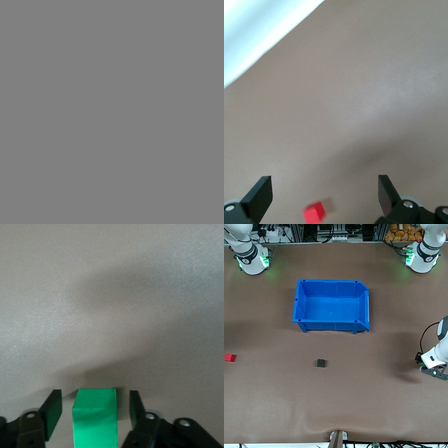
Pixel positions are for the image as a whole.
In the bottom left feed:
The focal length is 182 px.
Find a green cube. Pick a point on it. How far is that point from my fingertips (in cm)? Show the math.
Where the fingertips would meet: pixel (95, 406), depth ~ 16.4 cm
Green cube: pixel (93, 417), depth ~ 13.8 cm
Ahead = object depth - fingertip depth = 13.8 - 16.4 = -2.6 cm
Right of the fingertips ~ 0.1 cm
Down from the fingertips ~ -0.1 cm
Distance = sqrt(ahead**2 + right**2 + down**2) = sqrt((-2.6)**2 + 0.1**2 + (-0.1)**2) = 2.6 cm
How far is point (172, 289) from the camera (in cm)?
15.3
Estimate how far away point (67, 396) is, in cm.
17.0
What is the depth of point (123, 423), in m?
0.172
